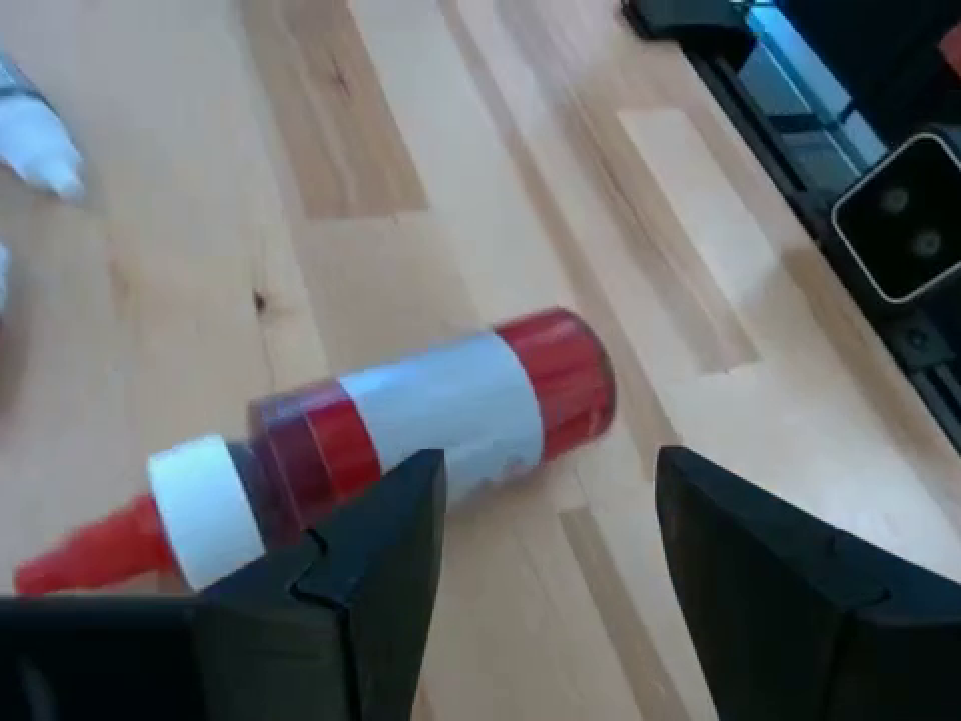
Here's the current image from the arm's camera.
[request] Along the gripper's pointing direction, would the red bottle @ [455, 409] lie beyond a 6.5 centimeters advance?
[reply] nope
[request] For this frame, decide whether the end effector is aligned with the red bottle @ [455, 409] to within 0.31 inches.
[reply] nope
